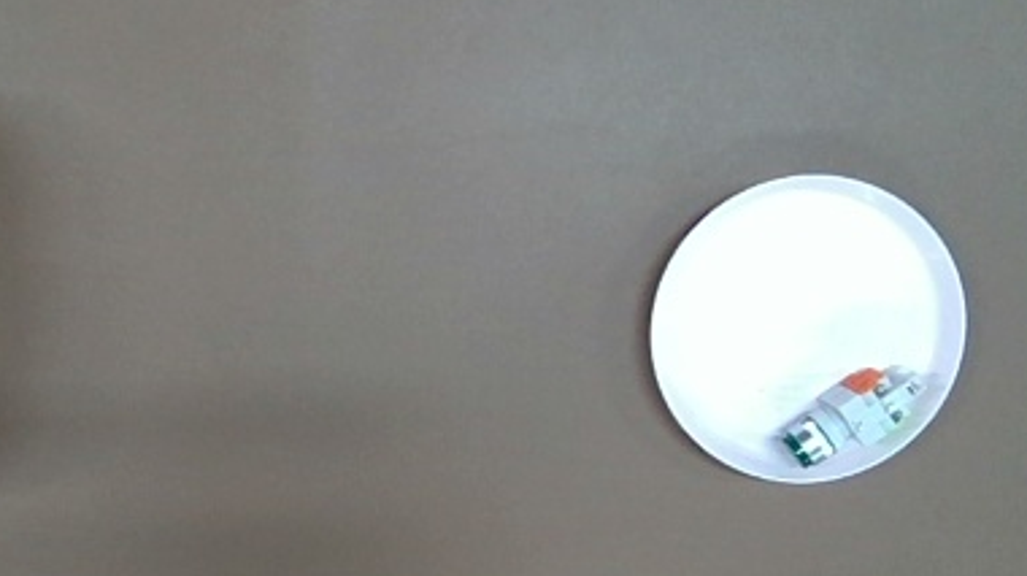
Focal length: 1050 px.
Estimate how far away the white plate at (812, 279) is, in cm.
62.5
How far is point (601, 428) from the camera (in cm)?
65.5
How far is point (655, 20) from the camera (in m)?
0.620
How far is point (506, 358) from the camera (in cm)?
65.3
